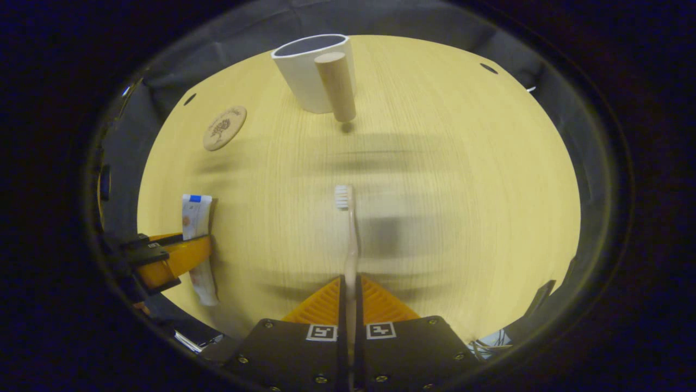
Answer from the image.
Tell me the distance from the viewpoint to the surface at (x=302, y=289).
15.6 cm
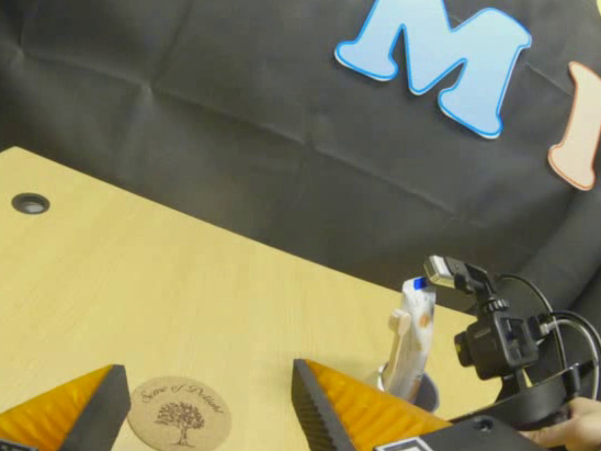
Tell me the distance from the viewpoint to the surface at (x=488, y=85).
66.9 cm
